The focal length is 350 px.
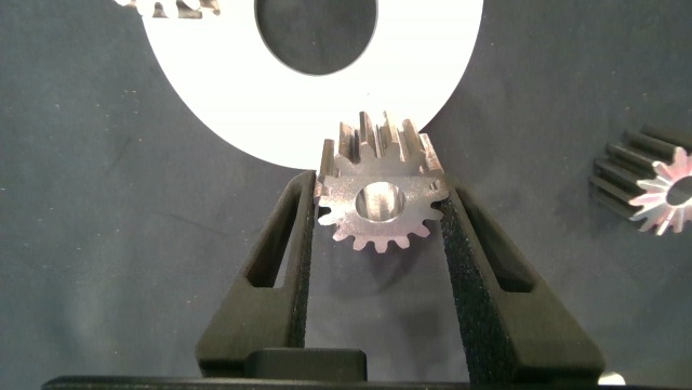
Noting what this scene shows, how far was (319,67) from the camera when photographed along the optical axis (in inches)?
6.16

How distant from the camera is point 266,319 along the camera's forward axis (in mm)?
69

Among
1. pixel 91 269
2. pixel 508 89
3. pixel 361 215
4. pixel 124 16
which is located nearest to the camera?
pixel 361 215

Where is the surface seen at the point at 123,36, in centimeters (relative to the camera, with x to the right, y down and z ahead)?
(-9.3, -6.6, 14.5)

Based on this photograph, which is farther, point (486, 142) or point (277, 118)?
point (486, 142)

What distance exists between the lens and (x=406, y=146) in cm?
10.6

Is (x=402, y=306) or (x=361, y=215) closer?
(x=361, y=215)

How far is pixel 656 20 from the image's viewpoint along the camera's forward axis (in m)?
0.162

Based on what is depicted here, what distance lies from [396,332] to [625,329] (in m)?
0.170

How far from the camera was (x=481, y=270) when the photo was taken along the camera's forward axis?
0.268 feet

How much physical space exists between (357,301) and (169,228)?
11.8cm

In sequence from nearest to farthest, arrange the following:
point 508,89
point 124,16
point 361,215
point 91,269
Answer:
point 361,215, point 124,16, point 508,89, point 91,269

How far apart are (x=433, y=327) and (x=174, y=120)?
199 millimetres

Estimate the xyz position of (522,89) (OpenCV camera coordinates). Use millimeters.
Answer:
(86, -51, 170)

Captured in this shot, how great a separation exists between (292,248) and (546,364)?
0.058 meters

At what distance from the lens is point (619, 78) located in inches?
6.77

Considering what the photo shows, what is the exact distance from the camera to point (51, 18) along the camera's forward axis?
14.1 cm

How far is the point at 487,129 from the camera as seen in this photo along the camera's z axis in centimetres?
17.7

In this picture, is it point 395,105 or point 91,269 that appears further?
point 91,269

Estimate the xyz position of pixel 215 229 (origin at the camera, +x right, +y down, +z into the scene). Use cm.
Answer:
(-7.0, 1.9, 18.9)

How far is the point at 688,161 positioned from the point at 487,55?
0.103 meters

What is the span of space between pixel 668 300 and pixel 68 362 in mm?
403

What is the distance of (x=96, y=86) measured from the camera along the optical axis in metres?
0.153
